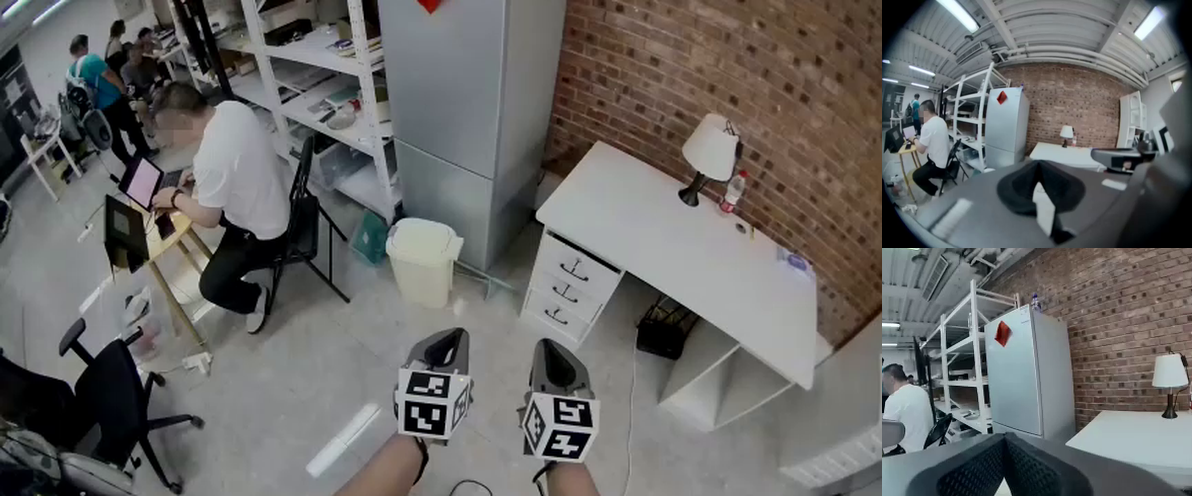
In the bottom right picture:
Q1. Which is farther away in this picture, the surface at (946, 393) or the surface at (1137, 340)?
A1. The surface at (946, 393) is more distant.

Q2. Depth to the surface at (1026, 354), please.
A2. 0.95 m, roughly.

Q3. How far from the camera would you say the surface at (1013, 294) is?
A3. Close to 1.78 m.

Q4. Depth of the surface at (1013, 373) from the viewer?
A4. Looks like 1.03 m.

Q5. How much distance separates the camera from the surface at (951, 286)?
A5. The camera is 1.91 m from the surface at (951, 286).

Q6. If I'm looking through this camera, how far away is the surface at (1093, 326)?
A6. About 1.25 m from the camera.

